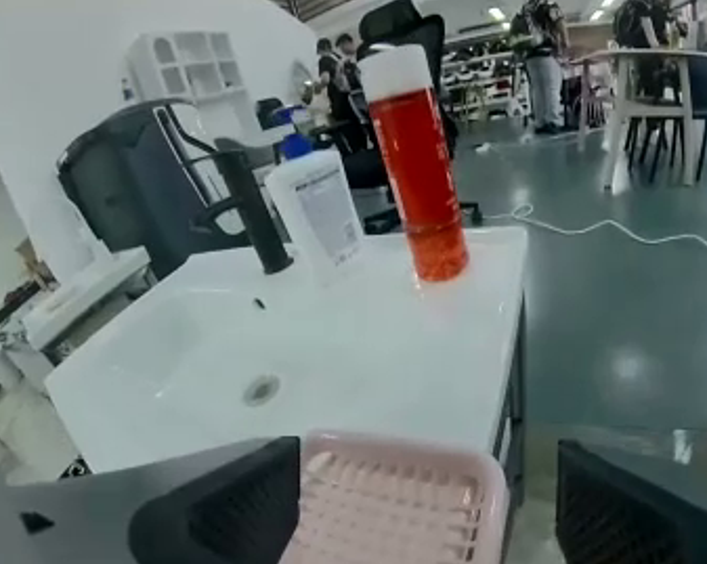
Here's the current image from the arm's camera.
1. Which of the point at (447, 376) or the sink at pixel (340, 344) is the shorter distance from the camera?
the point at (447, 376)
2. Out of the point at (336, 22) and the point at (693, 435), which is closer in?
the point at (693, 435)
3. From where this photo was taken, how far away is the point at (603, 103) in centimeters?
256.9 centimetres
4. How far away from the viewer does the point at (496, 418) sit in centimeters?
16.3 centimetres
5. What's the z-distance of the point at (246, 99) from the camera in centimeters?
299.3 centimetres
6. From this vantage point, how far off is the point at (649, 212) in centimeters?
101.5 centimetres
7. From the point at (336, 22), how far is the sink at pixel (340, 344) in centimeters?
666.0 centimetres
